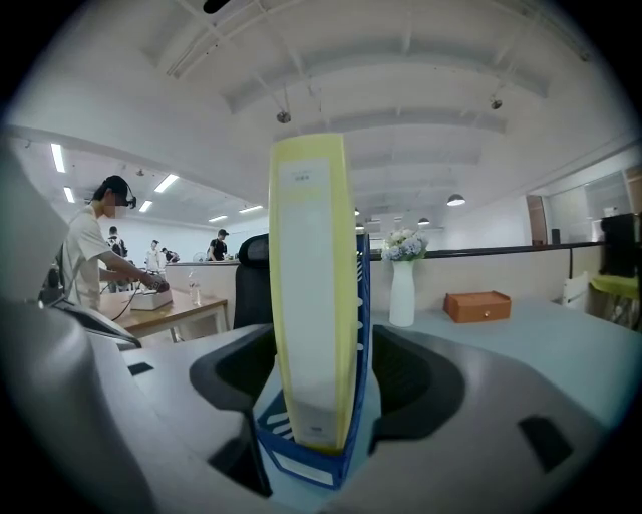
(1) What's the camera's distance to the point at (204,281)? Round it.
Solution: About 3 feet.
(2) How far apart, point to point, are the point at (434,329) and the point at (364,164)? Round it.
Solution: Best guess: 14 feet.
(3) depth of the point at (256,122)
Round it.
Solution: Roughly 8 feet.
